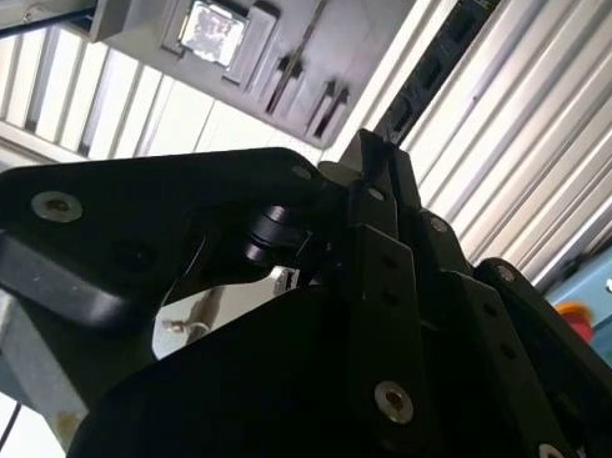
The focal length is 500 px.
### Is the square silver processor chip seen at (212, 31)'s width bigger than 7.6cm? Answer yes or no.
No

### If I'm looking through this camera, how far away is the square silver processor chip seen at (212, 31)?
31.1cm

